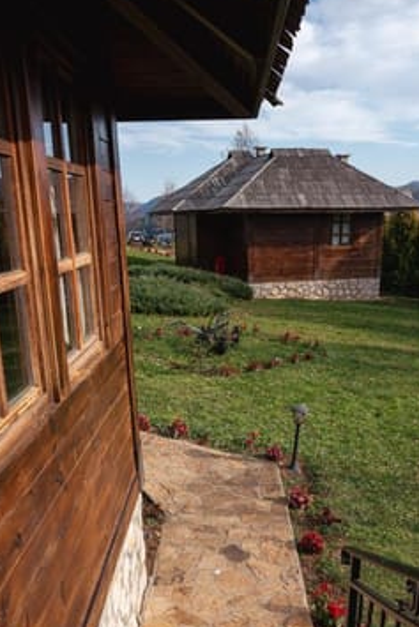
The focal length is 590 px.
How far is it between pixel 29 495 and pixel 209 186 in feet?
77.7

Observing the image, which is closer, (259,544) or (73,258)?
(73,258)

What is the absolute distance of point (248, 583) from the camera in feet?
14.0

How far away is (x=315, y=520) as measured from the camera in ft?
17.9

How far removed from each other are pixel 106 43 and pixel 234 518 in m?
3.89

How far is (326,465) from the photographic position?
6.93m

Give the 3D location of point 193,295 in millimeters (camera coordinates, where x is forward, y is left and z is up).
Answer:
(16230, 401, 359)

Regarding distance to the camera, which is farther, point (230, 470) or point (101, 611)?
point (230, 470)

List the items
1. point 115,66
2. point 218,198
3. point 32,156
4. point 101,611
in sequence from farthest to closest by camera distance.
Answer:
point 218,198 → point 115,66 → point 101,611 → point 32,156

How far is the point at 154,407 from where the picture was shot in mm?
9002

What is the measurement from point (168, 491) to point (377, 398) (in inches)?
199

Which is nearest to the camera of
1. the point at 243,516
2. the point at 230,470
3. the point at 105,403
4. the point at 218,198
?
the point at 105,403

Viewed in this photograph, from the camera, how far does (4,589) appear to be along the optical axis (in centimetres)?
169

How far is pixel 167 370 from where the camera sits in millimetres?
11123

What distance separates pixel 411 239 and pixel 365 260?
133 inches

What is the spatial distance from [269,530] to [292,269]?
1706 centimetres

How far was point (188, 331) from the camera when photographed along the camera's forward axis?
1351 centimetres

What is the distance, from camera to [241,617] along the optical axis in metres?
3.86

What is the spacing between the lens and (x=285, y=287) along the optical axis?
21568 millimetres

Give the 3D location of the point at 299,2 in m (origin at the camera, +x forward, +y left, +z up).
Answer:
(3.38, -0.47, 1.53)

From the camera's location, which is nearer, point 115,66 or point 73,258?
point 73,258

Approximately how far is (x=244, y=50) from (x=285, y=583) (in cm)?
369

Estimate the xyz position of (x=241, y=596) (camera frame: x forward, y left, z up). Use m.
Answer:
(4.12, -0.24, -2.14)
